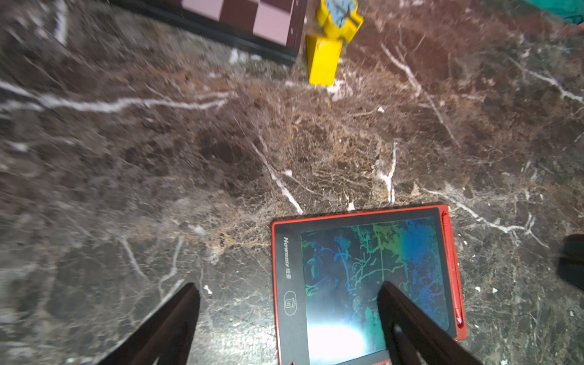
Question: To grasp the yellow block located at 323,48, what opening width is needed? Measure in centimetres.
Answer: approximately 3.4 cm

Question: At what distance from the camera does the chequered board located at 266,18 appear? Measure in centimetres.
Answer: approximately 19.9 cm

